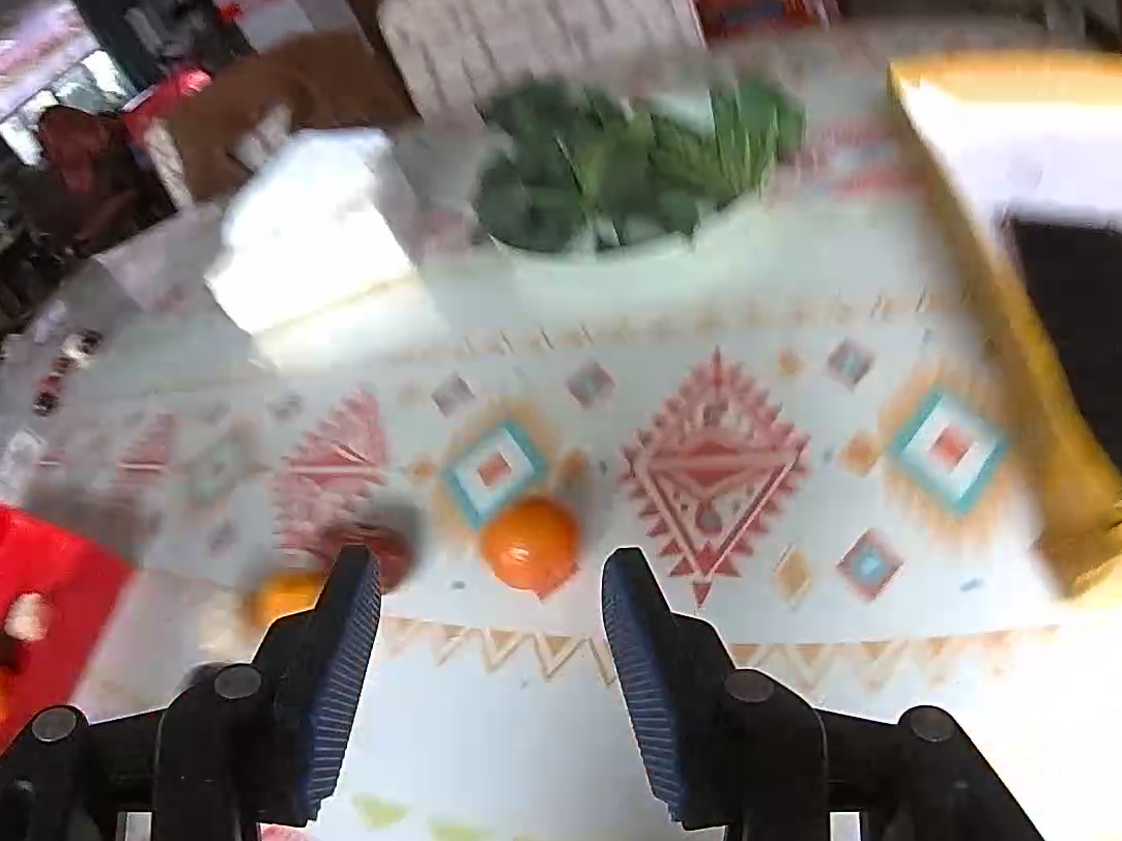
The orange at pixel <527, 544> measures 32 millimeters across.
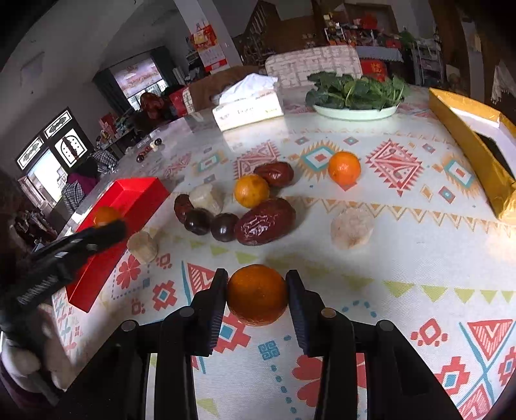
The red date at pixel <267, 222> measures 30 millimeters across.
